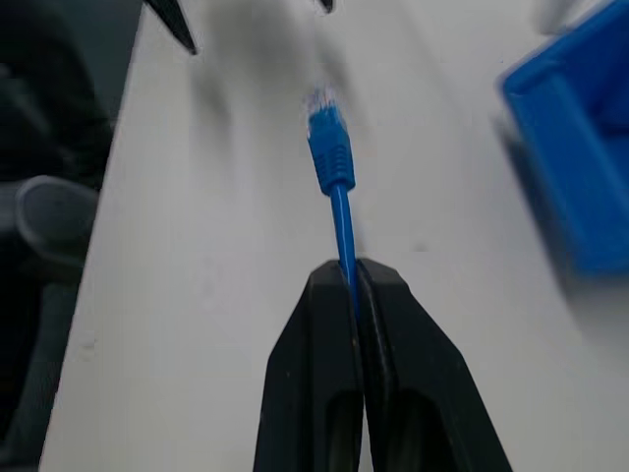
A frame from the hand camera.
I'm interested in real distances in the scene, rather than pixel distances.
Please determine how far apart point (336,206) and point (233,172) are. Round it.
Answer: About 6 in.
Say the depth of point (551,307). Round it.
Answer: About 7 in.
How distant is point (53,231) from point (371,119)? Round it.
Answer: About 11 in.
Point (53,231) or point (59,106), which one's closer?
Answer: Point (53,231).
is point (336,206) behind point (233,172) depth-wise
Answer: No.
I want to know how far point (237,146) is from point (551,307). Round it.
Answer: About 8 in.
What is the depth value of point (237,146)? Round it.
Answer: About 10 in.
